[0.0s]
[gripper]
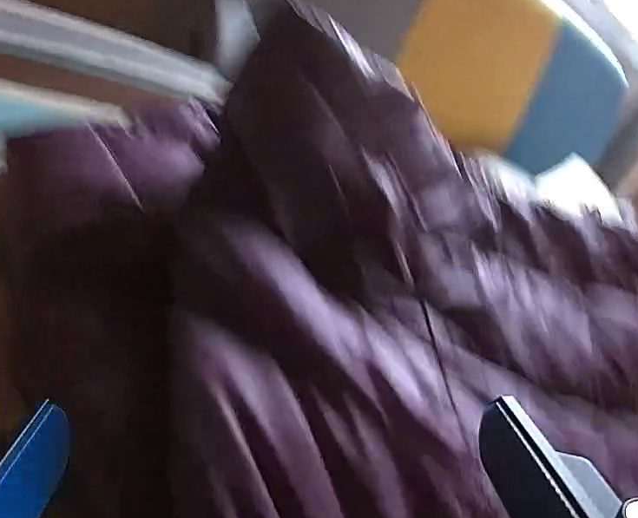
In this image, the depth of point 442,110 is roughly 117.5cm.
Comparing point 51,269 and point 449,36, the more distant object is point 449,36.
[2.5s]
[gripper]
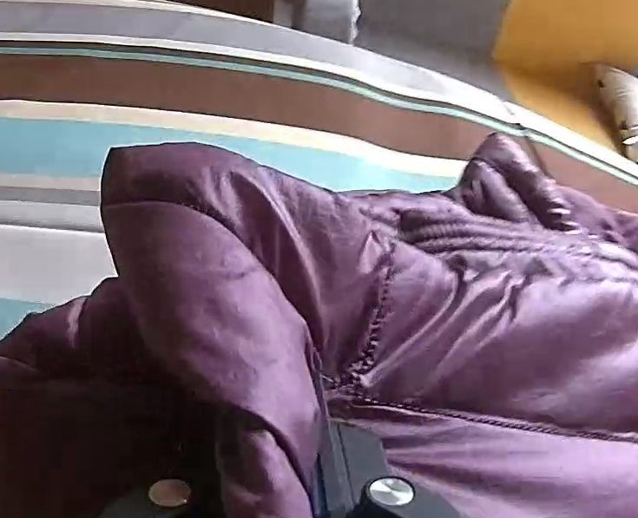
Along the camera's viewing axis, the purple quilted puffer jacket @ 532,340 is 16.5cm out.
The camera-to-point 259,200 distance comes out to 13.6cm.
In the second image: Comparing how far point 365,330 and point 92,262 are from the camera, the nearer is point 365,330.
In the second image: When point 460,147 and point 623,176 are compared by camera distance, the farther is point 623,176.
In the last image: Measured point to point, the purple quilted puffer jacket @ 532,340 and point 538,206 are 9.7cm apart.
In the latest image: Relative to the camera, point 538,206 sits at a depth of 23.9cm.
